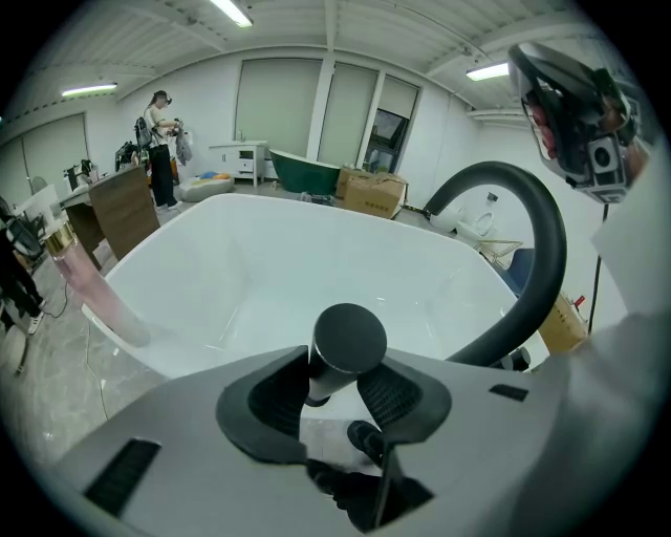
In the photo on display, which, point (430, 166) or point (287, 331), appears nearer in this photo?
point (287, 331)

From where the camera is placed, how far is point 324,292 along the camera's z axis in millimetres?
944

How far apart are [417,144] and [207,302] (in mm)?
3966

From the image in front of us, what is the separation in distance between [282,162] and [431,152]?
2.949m

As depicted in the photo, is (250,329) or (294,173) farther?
(294,173)

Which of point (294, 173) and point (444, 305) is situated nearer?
point (444, 305)

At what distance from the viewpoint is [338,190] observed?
8.883ft

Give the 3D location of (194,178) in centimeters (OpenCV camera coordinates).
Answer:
(-244.6, -161.5, 205.5)

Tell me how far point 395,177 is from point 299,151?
202.5cm

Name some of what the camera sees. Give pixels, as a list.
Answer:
- curved black faucet spout [540, 253]

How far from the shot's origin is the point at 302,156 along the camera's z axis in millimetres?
2792

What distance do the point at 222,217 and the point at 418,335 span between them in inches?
51.26

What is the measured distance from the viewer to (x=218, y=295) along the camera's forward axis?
664mm

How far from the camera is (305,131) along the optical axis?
2468mm

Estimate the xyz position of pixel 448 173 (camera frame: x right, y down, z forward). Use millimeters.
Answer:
(2579, -2126, 2724)

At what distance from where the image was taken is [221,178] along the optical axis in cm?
202.6

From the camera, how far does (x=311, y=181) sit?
2.511 m

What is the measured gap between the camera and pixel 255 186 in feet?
8.512
